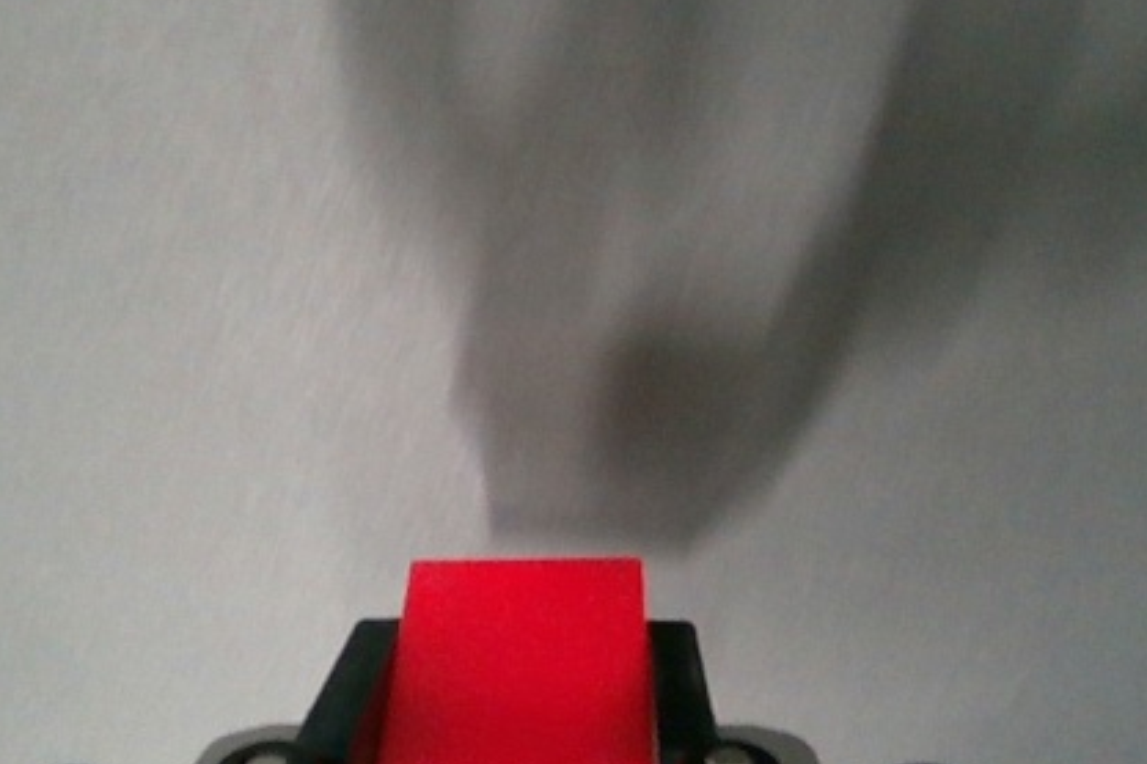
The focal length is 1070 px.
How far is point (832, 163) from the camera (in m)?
0.141
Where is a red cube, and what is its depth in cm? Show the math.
Pixel: (518, 743)
Edge pixels: (386, 729), (653, 729)
Size in the image = 653 - 386 = 267 px
Actual size ~ 3.3 cm
Depth = focal length * actual size / size in the image = 1070 * 3.3 / 267 = 13.2 cm
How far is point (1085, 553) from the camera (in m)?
0.176
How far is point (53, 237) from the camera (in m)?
0.160
